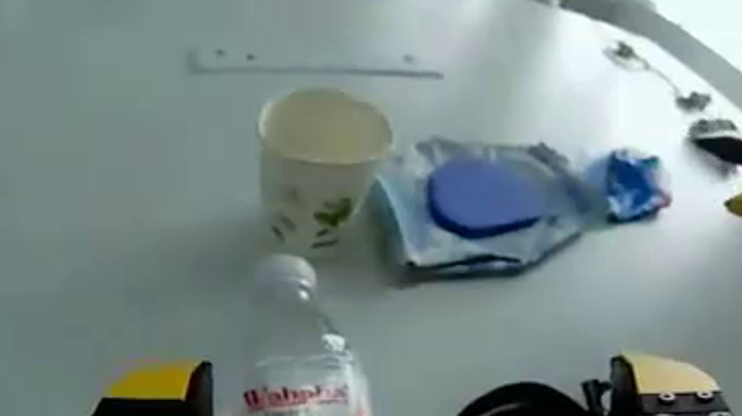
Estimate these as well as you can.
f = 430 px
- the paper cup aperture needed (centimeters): 5.8
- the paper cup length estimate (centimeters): 8.9
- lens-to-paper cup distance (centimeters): 19.6
